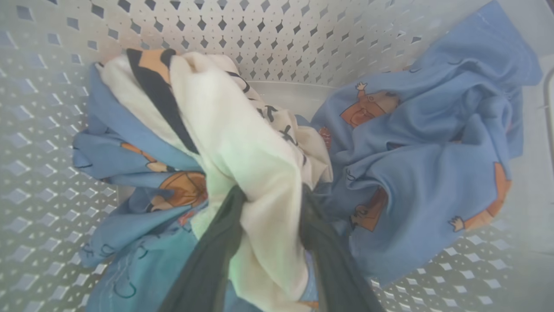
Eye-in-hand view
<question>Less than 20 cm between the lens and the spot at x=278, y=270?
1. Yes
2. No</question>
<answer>1</answer>
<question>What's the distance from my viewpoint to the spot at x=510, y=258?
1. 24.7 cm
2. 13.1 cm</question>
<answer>2</answer>
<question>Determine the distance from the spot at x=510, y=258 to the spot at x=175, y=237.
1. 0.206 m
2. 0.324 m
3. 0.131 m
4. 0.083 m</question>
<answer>1</answer>
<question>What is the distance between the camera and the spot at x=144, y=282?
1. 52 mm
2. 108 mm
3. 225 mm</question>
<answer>2</answer>
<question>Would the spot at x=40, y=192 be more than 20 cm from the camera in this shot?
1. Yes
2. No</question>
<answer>2</answer>
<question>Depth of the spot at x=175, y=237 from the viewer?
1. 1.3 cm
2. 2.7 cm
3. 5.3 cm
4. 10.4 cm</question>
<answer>4</answer>
